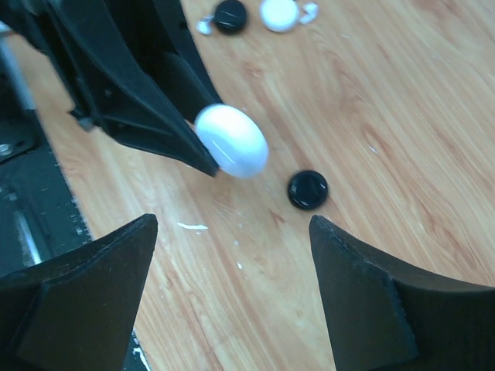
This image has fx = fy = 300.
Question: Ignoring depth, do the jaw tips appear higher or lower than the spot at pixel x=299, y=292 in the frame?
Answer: Higher.

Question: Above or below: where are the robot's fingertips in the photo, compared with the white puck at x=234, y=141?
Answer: Below.

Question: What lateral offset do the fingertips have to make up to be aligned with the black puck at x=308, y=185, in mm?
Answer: 79 millimetres right.

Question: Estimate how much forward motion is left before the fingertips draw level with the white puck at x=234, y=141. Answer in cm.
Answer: 4.7 centimetres.

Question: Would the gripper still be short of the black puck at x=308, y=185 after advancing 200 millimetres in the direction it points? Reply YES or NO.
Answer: NO.

